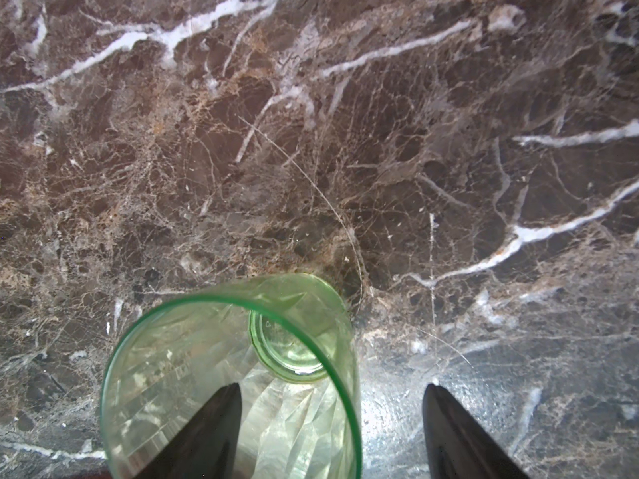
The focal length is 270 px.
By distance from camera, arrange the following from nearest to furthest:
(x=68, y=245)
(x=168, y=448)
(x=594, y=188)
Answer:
(x=168, y=448), (x=594, y=188), (x=68, y=245)

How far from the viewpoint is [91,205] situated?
0.192 metres

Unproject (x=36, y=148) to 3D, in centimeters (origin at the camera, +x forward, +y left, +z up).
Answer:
(19.8, 19.8, 5.9)

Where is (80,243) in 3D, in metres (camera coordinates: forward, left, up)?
(0.197, 0.168, -0.003)

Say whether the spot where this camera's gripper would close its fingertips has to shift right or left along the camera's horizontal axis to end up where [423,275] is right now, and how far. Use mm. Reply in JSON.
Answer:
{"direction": "right", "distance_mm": 57}

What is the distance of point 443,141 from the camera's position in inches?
5.69

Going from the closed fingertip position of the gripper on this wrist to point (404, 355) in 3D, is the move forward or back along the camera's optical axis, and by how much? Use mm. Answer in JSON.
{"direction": "forward", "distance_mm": 63}

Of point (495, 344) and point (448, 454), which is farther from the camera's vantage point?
point (495, 344)

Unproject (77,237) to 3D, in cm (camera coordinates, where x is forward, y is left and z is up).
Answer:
(19.7, 17.0, 0.1)

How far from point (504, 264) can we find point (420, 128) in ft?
0.270

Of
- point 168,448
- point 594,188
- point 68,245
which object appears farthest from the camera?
point 68,245

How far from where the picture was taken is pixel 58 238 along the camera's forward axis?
20.0 cm

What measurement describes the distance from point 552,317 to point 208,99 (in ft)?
0.751

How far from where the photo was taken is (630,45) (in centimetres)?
12.5

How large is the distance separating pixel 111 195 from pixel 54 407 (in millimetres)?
165

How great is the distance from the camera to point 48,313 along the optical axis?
207 millimetres

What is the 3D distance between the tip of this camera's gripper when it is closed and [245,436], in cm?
10.2

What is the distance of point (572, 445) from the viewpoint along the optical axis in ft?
0.460

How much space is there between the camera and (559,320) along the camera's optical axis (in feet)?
0.453

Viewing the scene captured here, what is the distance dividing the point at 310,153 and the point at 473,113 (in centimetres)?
9.0

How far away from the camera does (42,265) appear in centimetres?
20.5

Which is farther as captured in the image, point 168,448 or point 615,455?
point 615,455

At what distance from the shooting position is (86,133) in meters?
0.189

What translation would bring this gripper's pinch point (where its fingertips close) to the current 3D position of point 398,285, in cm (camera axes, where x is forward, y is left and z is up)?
(6.1, -4.3, 2.8)

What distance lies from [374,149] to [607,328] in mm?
152

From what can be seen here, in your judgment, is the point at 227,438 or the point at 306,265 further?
the point at 306,265

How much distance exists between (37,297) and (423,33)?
308 mm
